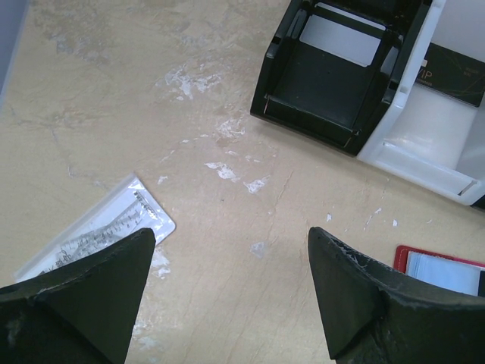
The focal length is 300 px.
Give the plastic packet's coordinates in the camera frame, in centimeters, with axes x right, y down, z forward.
-13.1, 2.7, 33.0

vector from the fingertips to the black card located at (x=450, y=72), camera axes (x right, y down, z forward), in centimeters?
24.1, -15.3, 18.4

